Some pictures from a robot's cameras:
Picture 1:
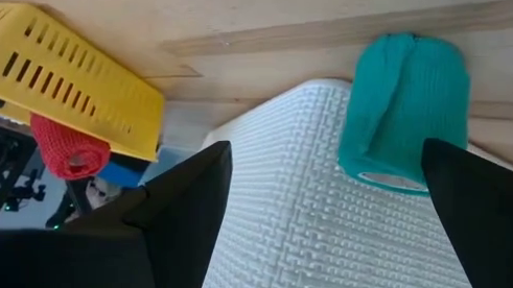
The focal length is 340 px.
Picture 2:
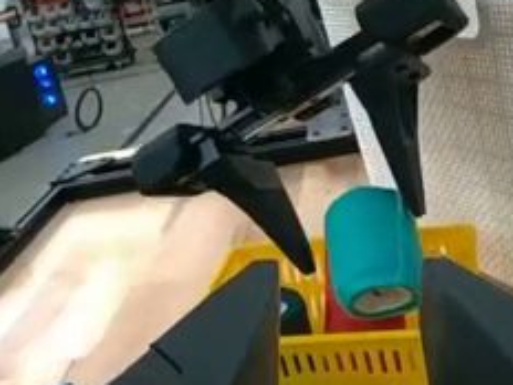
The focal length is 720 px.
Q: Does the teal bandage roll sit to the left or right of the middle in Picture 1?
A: Right
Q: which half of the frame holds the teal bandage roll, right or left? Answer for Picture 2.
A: Right
